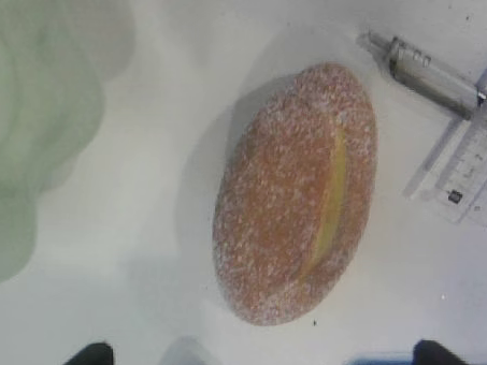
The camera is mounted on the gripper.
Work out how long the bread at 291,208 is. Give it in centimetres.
11.3 cm
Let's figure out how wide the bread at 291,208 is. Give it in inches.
2.3 in
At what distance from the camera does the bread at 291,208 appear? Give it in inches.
7.9 in
